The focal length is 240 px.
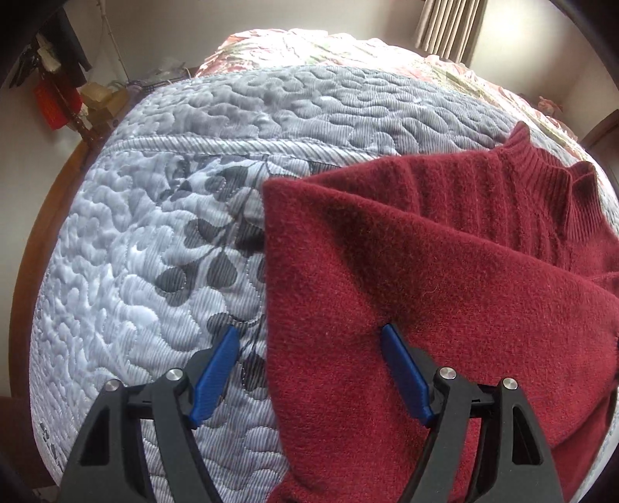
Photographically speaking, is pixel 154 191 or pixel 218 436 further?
pixel 154 191

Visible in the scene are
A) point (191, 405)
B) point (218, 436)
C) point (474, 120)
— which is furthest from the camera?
point (474, 120)

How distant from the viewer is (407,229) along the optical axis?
0.108 meters

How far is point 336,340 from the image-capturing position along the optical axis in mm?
106

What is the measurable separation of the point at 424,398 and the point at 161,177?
0.690 feet

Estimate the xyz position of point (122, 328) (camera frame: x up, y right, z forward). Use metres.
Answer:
(-0.039, -0.112, 0.107)

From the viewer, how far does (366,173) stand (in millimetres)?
125

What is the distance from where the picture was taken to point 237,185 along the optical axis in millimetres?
139

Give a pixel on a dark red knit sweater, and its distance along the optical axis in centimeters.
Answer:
[445,279], 10.8 centimeters

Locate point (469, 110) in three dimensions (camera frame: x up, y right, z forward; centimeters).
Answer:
(14.3, 15.0, 14.9)

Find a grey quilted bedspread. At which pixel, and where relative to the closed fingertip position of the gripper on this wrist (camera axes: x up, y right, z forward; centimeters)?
(163, 240), offset (4.9, -9.0, -0.3)

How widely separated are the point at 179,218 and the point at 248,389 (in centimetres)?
10.9

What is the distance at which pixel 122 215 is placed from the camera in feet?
0.478

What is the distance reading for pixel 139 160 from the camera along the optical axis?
150mm

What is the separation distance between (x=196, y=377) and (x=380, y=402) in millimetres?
85

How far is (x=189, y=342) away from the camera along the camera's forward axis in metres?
0.113

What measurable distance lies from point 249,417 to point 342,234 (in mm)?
107

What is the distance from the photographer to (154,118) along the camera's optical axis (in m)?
0.163

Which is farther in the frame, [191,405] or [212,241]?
[212,241]
